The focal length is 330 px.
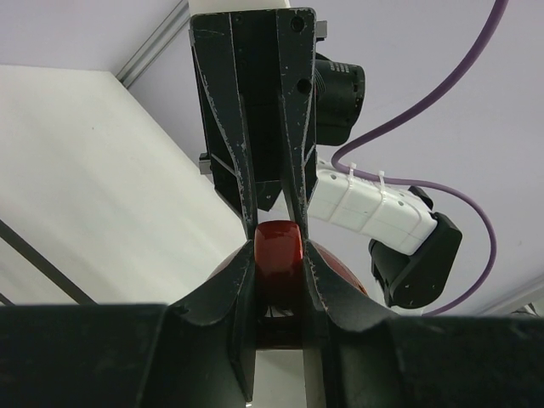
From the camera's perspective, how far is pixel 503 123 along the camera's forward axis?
0.695m

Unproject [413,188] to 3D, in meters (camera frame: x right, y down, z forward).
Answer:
(0.173, -0.021, 0.417)

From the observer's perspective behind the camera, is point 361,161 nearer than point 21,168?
No

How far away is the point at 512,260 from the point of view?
31.28 inches

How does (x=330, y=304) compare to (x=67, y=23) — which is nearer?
(x=330, y=304)

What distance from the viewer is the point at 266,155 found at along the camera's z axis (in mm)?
205

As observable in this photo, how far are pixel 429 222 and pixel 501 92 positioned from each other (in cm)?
50.5

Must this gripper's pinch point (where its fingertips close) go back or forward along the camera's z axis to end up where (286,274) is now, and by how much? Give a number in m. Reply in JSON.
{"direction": "back", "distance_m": 0.036}

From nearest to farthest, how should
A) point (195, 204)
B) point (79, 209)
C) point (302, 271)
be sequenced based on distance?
point (302, 271), point (79, 209), point (195, 204)

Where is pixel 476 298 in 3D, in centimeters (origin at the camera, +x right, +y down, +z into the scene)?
(51.1, 24.1, 84.0)

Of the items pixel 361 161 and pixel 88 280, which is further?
pixel 361 161

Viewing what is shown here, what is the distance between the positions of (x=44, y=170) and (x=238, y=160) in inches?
14.23

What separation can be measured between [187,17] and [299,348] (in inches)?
29.64

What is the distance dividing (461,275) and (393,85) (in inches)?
19.56

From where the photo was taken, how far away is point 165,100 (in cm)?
76.7

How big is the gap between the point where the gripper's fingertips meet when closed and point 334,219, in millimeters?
210

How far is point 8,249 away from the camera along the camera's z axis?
0.312 meters

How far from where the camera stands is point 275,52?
17.5 cm

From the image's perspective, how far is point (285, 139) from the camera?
16.7 cm

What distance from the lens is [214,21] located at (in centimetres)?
16.8

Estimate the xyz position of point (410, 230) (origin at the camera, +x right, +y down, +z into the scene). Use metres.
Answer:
(0.146, 0.028, 0.359)

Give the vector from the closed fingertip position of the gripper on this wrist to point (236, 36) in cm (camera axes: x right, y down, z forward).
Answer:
(-2.2, -10.8, 2.5)

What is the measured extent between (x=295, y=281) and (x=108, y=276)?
1.124 feet

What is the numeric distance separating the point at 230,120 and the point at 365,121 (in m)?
0.615

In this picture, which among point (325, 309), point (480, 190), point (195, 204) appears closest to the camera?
point (325, 309)

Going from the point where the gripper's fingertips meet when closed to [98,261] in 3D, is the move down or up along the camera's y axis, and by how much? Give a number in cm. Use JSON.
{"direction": "down", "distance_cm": 4.7}

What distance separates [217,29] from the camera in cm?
16.8
